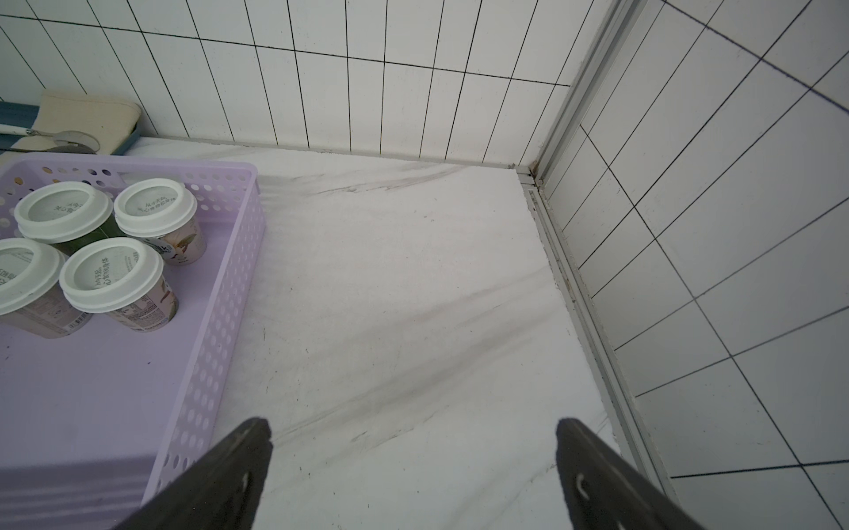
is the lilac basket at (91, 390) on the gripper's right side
No

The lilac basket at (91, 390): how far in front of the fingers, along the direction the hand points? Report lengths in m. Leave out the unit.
0.134

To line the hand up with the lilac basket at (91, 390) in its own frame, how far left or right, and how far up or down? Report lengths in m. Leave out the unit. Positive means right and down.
[-0.302, 0.134]

